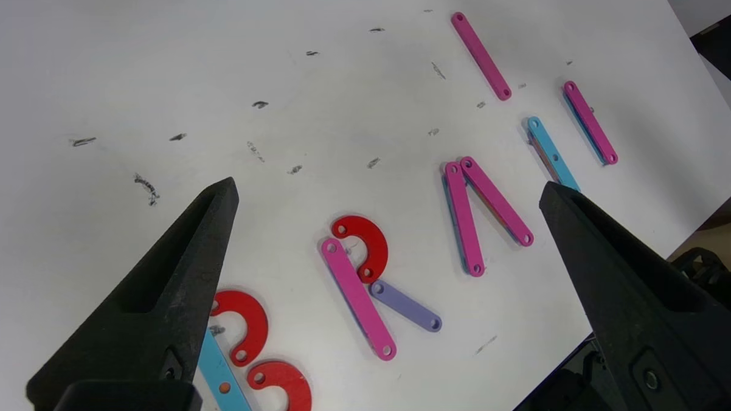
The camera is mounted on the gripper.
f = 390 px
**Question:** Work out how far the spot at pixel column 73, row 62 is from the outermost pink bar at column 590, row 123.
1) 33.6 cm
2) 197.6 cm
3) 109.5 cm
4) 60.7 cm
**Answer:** 4

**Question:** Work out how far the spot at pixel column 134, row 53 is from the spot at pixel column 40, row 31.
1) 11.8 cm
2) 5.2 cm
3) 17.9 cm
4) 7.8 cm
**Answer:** 4

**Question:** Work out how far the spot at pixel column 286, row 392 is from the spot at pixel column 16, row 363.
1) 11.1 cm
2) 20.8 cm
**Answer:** 2

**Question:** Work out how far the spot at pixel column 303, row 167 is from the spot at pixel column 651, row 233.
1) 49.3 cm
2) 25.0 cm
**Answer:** 1

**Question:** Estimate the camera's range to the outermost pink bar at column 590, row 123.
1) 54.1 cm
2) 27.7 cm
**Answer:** 1

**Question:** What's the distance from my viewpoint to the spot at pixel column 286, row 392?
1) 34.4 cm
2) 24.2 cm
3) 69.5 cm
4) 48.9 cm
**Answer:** 1

